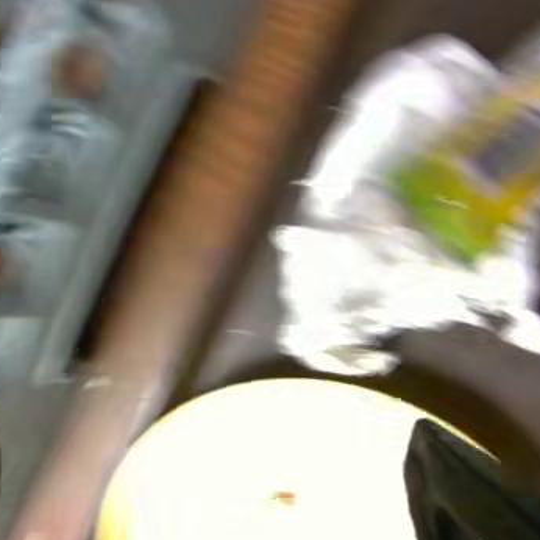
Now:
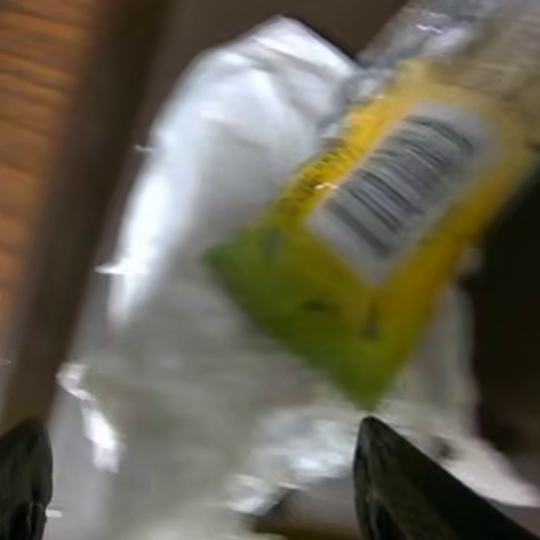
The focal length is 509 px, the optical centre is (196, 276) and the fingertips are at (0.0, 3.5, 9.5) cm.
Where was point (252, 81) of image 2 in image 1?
[422, 75]
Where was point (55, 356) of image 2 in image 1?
[260, 231]
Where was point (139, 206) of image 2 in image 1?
[336, 145]
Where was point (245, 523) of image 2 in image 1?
[371, 341]
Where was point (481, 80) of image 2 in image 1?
out of view
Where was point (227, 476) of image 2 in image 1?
[364, 306]
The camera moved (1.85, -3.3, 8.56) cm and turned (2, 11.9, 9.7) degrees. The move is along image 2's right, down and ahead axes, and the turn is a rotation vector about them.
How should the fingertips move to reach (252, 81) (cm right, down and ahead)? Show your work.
Match in image 1: (422, 75)
Lens distortion: small, but the parallax is too slight for a reliable depth
Estimated depth ≈ 11.9 cm
Right of the camera = (x - centre x) · depth / focal length = (252 - 196) · 11.9 / 509 = 1.3 cm
Down from the camera = (y - centre y) · depth / focal length = (81 - 276) · 11.9 / 509 = -4.6 cm
Offset = (right, down, depth) - fingertips = (1.3, -4.6, 11.9) - (0.0, 3.5, 9.5) = (1.3, -8.1, 2.4) cm
Is that point where the fingertips would close? no
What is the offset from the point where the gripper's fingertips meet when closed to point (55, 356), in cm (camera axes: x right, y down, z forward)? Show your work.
Match in image 1: (260, 231)
Lens distortion: small
Without the rotation = (260, 231) rotated by (-2, -11.9, -9.7) degrees = (147, 248)
Disparity in y = 248 - 356 = -108 px
Pixels from centre = 248 - 276 = -28 px
Depth = (focal length · move down - pixels from centre · move ahead) / disparity = (509 · (-3.3) - (-28) · 8.56) / (-108) = (-1679.7 - (-239.68)) / (-108) = -1440.02 / (-108) = 13.3 cm
Right of the camera = (x - centre x) · depth / focal length = (55 - 196) · 13.3 / 509 = -3.7 cm
Down from the camera = (y - centre y) · depth / focal length = (356 - 276) · 13.3 / 509 = 2.1 cm
Offset = (right, down, depth) - fingertips = (-3.7, 2.1, 13.3) - (0.0, 3.5, 9.5) = (-3.7, -1.4, 3.8) cm
Is that point where the fingertips would close? no
